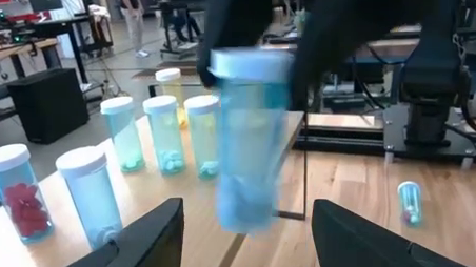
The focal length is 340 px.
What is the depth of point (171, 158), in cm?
28.1
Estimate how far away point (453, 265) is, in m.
0.065
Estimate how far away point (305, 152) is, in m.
0.597
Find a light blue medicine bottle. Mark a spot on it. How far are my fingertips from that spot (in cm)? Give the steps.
Where the fingertips would meet: pixel (255, 215), depth ≈ 11.0 cm
Light blue medicine bottle: pixel (250, 69), depth ≈ 8.7 cm
Ahead = object depth - fingertip depth = 8.7 - 11.0 = -2.3 cm
Right of the fingertips ≈ -0.3 cm
Down from the fingertips ≈ -4.1 cm
Straight-line distance = √(ahead² + right² + down²) = √((-2.3)² + (-0.3)² + (-4.1)²) = 4.7 cm
